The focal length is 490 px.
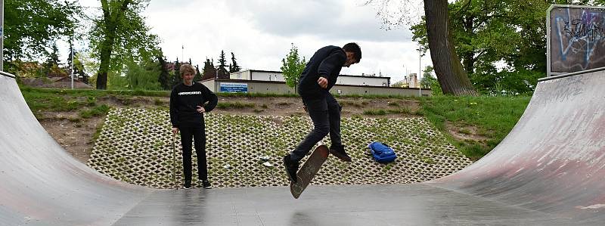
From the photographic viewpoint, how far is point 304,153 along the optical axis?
5.30 m

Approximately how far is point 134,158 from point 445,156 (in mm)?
6004

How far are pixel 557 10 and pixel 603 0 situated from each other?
93.2ft

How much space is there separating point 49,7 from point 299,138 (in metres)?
14.1

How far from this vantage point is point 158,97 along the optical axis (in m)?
13.0

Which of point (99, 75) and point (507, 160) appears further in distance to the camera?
point (99, 75)

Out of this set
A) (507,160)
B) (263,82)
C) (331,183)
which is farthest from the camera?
(263,82)

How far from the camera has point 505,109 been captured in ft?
42.1

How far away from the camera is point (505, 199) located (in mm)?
5051

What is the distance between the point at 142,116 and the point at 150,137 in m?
1.39

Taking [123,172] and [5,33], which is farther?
[5,33]

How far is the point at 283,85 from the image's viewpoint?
63.8 metres

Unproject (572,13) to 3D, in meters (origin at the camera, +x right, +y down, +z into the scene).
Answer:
(5.11, -1.89, 9.25)

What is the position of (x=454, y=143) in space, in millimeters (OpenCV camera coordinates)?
(3284, 652, 10508)

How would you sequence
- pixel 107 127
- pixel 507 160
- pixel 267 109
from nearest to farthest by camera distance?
pixel 507 160 < pixel 107 127 < pixel 267 109

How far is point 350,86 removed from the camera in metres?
59.8

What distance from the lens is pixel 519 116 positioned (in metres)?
12.2

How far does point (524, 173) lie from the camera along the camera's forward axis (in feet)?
19.3

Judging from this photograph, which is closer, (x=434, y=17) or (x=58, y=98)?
(x=58, y=98)

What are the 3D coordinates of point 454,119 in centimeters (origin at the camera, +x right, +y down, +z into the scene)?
(381, 15, 1218)

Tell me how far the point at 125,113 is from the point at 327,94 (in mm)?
7262

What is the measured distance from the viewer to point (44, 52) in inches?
750

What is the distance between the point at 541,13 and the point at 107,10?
25.0 m
